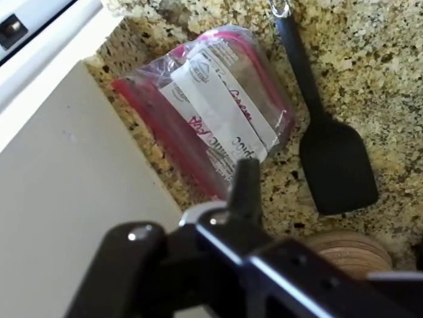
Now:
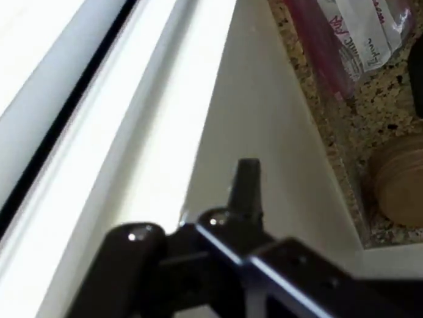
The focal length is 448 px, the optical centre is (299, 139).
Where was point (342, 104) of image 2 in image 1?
hidden
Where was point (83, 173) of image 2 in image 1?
out of view
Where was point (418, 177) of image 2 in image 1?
hidden
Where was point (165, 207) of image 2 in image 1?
out of view
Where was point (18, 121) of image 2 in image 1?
out of view
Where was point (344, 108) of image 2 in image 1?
hidden
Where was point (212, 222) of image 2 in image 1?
on the gripper
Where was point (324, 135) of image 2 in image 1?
hidden
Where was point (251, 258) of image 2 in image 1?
on the gripper
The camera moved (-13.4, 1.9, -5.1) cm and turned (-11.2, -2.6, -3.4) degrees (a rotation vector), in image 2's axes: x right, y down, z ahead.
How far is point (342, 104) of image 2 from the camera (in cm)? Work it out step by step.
In image 1: hidden, so can't triangulate
Depth by eye ≈ 75.0 cm
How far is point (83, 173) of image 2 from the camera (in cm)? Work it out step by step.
In image 1: out of view, so can't triangulate
Depth by eye ≈ 28.7 cm
